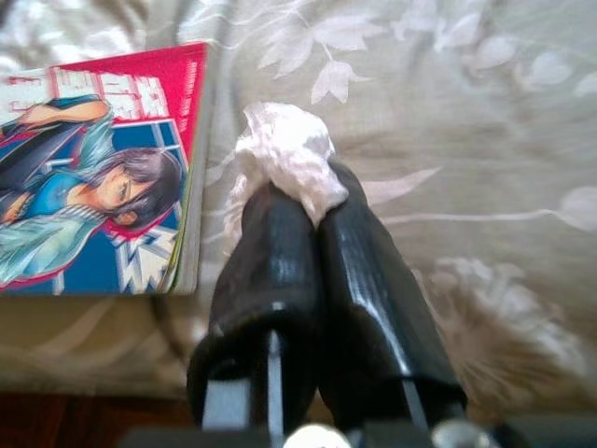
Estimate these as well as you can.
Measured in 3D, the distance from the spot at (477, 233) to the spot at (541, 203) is 3.2 centimeters.
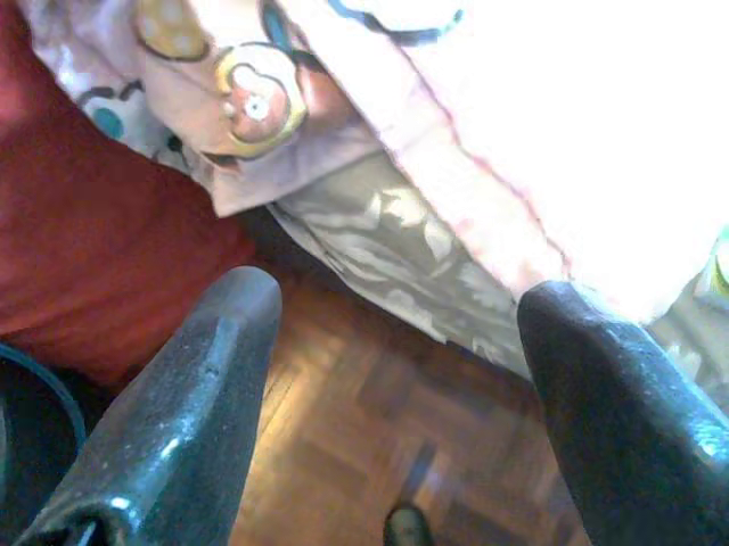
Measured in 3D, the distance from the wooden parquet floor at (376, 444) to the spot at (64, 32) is 62.8 centimeters.
